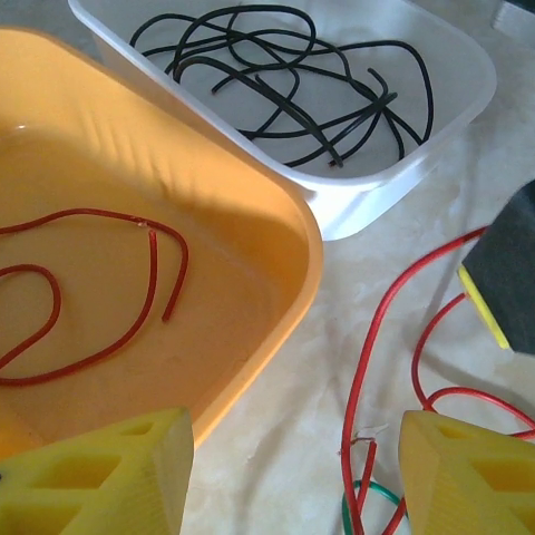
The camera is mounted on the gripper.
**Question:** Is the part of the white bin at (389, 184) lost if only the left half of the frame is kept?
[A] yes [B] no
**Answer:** A

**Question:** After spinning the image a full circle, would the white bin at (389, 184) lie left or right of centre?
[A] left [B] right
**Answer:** B

